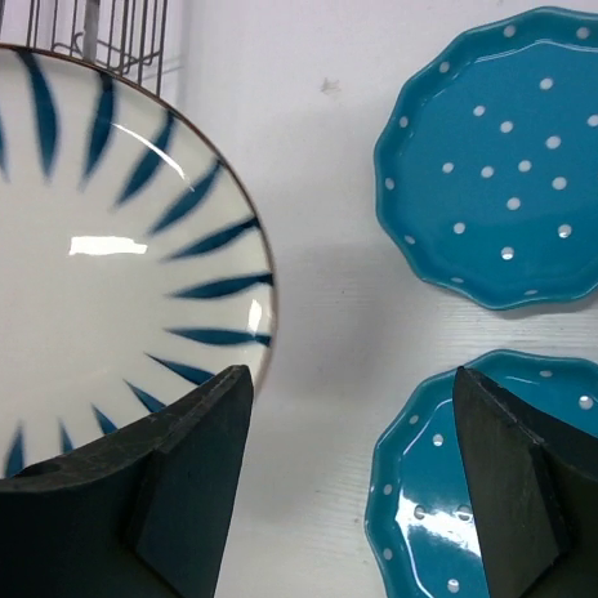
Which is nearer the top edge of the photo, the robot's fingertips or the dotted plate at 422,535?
The robot's fingertips are closer to the top edge than the dotted plate at 422,535.
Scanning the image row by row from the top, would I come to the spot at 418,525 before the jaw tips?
No.
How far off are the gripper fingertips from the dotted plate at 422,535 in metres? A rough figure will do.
About 0.22 metres straight-line.
